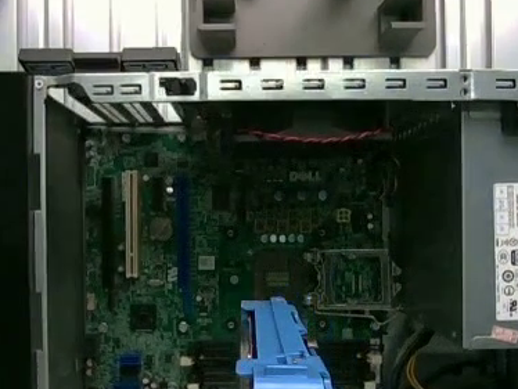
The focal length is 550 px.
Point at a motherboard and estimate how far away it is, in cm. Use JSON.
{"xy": [202, 226], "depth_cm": 44.6}
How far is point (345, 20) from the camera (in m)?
0.460
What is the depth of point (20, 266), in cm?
29.3
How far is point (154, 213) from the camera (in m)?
0.443
